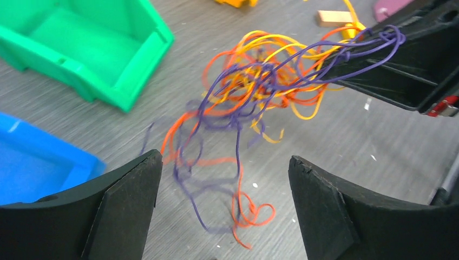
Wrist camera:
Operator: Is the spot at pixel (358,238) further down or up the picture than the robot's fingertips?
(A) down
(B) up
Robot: (A)
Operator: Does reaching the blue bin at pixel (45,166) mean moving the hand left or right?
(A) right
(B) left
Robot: (B)
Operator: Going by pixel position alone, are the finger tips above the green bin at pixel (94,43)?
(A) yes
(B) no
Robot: (B)
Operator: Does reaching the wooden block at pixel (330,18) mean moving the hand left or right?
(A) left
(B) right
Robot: (B)
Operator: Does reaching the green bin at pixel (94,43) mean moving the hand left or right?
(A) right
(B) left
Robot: (B)
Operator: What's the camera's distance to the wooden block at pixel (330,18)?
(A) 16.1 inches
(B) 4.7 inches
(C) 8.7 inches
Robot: (A)
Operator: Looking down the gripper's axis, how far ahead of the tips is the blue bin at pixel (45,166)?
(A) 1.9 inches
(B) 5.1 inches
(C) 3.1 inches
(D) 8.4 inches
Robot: (A)
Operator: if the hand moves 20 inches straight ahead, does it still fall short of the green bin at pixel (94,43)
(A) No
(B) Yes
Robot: (A)
